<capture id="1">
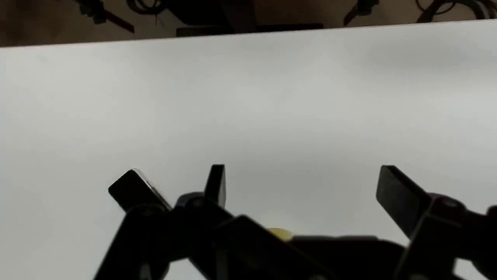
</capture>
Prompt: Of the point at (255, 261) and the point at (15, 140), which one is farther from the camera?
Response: the point at (15, 140)

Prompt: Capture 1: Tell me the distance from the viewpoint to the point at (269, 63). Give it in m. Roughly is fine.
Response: approximately 0.49 meters

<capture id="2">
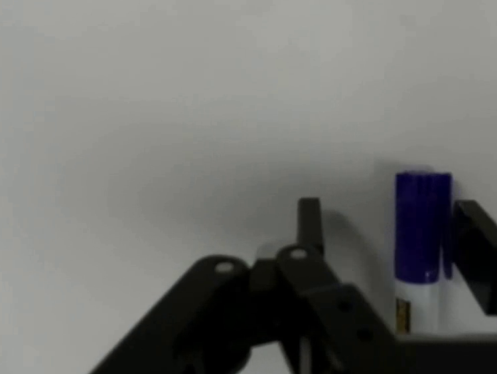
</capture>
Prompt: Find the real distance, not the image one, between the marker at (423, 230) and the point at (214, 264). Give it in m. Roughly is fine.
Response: approximately 0.08 meters

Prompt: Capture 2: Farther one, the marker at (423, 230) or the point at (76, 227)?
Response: the point at (76, 227)

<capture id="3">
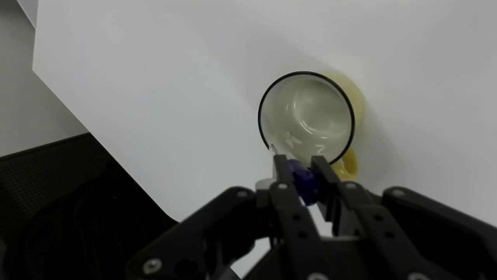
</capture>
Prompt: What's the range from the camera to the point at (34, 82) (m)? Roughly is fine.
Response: approximately 1.02 meters

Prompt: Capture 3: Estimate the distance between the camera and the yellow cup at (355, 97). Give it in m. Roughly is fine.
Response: approximately 0.31 meters

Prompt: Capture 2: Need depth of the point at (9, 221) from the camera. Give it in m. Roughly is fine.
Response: approximately 0.20 meters

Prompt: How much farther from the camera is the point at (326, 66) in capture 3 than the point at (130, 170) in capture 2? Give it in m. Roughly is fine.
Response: 0.14 meters

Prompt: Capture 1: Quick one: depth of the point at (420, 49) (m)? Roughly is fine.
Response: approximately 0.47 meters

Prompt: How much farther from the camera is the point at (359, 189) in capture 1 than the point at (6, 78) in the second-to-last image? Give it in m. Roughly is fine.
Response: 0.32 meters

